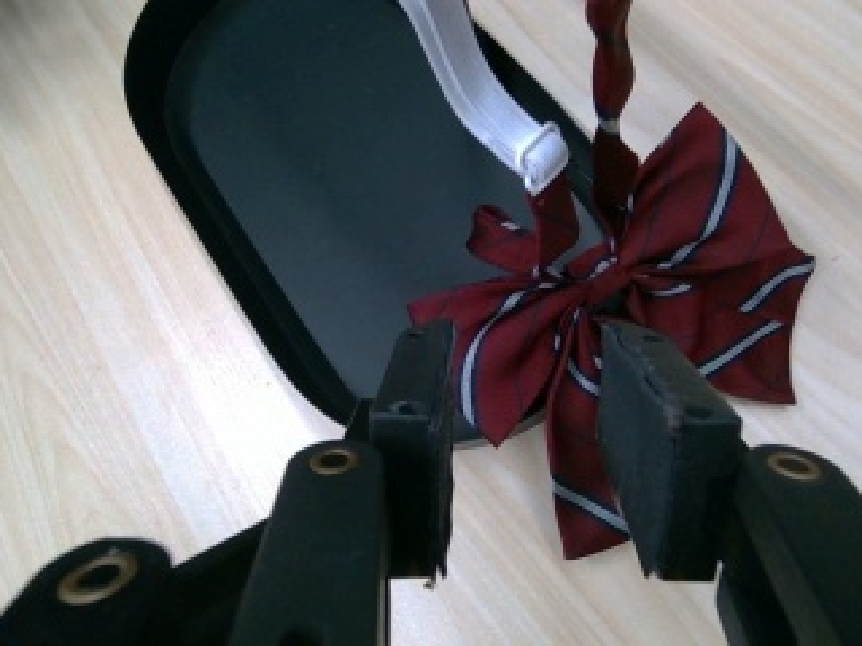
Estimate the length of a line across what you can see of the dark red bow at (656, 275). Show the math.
Actual span ≈ 12.6 cm
Edge pixels: (474, 427), (762, 188)
Apparent span = √((762 - 474)² + (427 - 188)²) = 374 px
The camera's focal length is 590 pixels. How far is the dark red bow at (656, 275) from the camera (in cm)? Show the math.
Depth = focal length × actual span / apparent span = 590 × 12.6 / 374 = 19.9 cm
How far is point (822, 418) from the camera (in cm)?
22.2
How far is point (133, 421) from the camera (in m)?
0.268
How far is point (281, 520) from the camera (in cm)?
6.0
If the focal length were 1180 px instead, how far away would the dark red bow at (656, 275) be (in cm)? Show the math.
Depth = focal length × actual span / apparent span = 1180 × 12.6 / 374 = 39.8 cm
